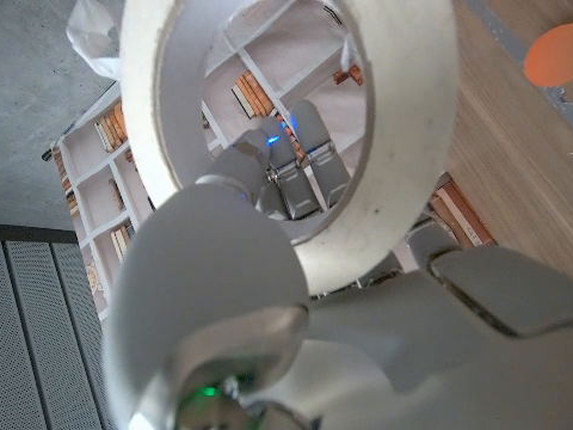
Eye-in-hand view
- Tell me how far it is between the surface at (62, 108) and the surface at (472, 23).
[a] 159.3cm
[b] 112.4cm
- b
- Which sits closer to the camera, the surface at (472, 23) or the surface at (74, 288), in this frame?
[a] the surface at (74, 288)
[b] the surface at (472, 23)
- b
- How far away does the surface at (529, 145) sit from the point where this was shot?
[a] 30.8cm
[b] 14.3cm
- a
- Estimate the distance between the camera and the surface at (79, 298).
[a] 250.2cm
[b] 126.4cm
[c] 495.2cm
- b
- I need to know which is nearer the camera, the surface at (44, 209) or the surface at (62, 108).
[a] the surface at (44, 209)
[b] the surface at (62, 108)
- b
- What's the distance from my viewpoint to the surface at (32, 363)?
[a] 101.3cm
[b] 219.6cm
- a
